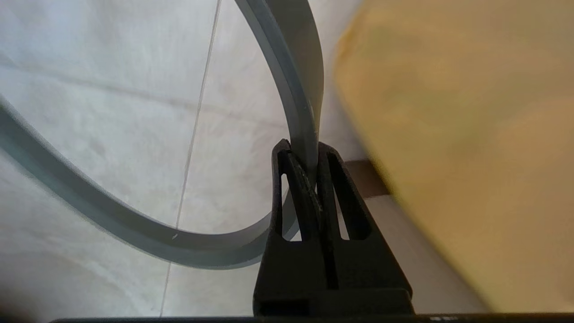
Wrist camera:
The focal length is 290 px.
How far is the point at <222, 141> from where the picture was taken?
approx. 0.418 metres
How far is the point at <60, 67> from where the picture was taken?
approx. 0.326 metres
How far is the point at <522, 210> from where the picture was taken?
approx. 0.174 metres
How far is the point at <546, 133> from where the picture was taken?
approx. 0.166 metres
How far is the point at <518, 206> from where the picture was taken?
approx. 0.178 metres
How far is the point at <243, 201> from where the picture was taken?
approx. 0.484 metres
